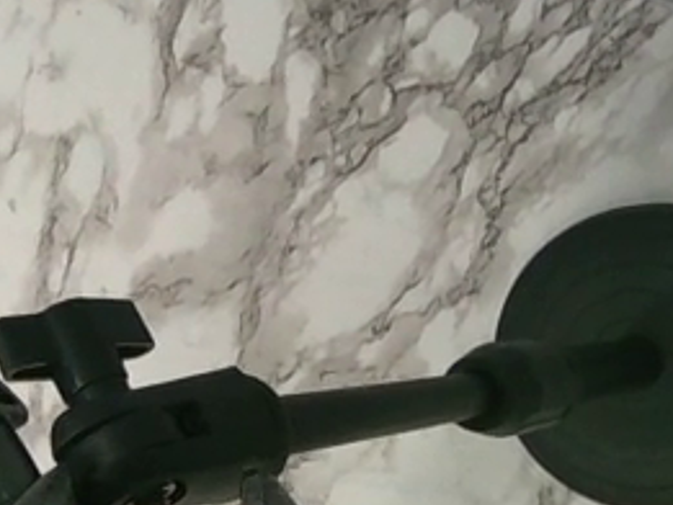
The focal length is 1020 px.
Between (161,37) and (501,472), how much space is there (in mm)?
263

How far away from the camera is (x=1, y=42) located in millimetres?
563

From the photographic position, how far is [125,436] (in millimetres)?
149

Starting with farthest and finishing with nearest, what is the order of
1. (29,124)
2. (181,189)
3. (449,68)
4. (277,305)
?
(29,124) → (181,189) → (277,305) → (449,68)

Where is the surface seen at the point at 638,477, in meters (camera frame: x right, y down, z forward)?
(0.107, 0.081, 0.369)

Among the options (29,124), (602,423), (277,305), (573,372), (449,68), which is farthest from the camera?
(29,124)

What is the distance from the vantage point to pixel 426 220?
42.5 centimetres

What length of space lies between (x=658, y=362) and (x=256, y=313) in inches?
7.14

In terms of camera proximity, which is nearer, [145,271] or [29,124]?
[145,271]

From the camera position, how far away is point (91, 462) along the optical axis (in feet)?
0.479

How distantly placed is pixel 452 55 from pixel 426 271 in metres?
0.087

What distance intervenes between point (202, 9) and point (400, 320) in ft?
0.591

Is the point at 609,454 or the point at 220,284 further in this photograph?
the point at 220,284

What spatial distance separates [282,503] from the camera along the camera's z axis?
126 millimetres

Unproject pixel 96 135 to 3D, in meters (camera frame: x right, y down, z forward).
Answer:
(-0.125, -0.061, 0.522)

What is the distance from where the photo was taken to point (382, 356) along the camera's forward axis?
0.433 metres

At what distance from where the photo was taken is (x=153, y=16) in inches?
19.87

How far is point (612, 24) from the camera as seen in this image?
391 mm

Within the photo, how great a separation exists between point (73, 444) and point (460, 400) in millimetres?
110

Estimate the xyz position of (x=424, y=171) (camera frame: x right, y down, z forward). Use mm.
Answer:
(35, -32, 427)

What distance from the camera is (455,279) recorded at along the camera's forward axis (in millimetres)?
418

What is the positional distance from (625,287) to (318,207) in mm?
140
